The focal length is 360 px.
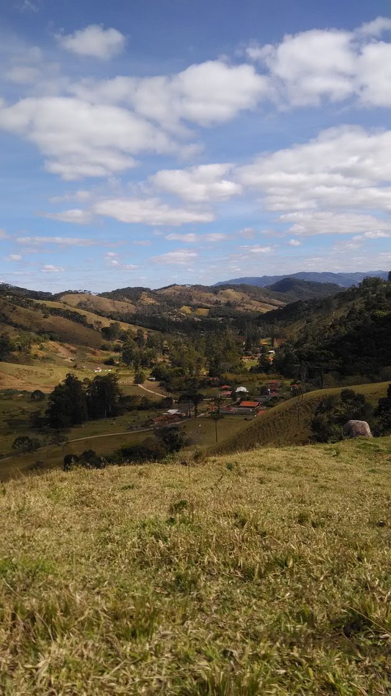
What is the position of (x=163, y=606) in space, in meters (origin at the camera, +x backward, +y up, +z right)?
(-3.14, -2.25, -0.28)

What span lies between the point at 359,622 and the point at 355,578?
0.71 m

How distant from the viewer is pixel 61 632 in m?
2.75

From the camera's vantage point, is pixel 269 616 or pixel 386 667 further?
pixel 269 616

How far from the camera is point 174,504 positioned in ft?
21.4

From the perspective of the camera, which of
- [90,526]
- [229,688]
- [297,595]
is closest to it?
[229,688]

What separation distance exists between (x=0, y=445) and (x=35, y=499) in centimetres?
5856

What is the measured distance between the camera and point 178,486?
8906mm

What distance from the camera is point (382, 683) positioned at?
94.3 inches

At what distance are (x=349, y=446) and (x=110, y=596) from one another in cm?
1970

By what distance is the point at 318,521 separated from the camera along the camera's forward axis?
5.75 meters

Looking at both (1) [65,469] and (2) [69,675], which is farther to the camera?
(1) [65,469]

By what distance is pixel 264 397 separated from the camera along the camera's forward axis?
258 ft

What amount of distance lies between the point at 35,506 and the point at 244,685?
5341 millimetres

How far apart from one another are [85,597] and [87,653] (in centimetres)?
69

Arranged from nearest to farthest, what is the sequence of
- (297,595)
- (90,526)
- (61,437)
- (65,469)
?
(297,595) → (90,526) → (65,469) → (61,437)

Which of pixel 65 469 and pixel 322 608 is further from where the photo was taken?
pixel 65 469

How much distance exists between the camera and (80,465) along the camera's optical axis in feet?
42.1

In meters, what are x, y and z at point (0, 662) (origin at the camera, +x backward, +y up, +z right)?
(-2.50, -2.17, -1.35)

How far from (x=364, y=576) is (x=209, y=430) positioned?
184 feet

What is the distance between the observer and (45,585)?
337cm

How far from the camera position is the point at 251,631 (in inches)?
114

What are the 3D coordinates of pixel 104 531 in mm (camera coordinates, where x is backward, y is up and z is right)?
(-5223, -2649, -1313)
